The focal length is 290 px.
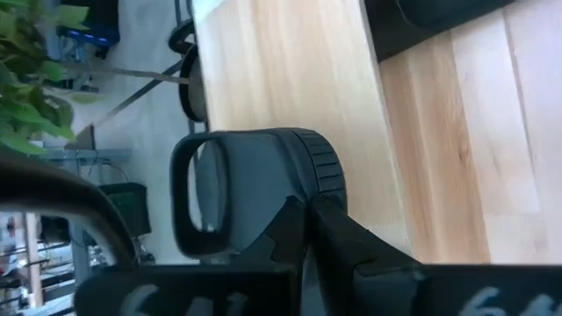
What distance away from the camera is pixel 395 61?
1.085 feet

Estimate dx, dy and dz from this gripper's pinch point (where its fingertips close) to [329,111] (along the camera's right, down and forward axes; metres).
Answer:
(0.027, -0.058, 0.114)

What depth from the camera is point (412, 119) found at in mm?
322

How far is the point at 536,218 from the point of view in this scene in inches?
10.05

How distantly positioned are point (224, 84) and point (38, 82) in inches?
7.07

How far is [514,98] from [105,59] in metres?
3.87

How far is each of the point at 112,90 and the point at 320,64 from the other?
3516 millimetres

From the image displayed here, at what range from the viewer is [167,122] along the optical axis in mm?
2362

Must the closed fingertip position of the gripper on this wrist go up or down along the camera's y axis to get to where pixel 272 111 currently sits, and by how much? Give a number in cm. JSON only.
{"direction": "up", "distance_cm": 6.5}

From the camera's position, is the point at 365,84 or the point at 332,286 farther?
the point at 365,84

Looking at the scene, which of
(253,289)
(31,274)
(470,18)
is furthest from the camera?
(31,274)

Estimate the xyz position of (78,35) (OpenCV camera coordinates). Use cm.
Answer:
(-200.9, -123.6, 276.9)

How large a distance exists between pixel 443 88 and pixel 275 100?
18.2 centimetres

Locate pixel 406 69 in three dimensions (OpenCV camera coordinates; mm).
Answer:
(141, -104, 324)

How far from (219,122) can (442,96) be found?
0.24 metres

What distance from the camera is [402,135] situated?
33.0 cm

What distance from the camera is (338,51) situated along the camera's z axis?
0.707ft

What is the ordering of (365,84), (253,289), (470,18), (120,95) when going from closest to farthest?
(253,289) → (365,84) → (470,18) → (120,95)

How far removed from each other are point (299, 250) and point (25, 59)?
33.8cm

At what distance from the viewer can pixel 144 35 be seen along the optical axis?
2.57 m

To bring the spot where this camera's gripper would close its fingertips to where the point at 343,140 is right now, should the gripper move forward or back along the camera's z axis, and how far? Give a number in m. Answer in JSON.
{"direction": "forward", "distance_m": 0.107}

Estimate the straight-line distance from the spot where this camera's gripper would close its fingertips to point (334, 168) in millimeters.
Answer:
22

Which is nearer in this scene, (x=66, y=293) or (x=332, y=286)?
(x=332, y=286)

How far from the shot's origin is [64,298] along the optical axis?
2381 millimetres

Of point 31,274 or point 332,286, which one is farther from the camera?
point 31,274

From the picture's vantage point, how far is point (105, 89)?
3.24 metres

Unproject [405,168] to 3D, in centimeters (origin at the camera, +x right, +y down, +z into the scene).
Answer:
(14.3, 0.8, 33.0)
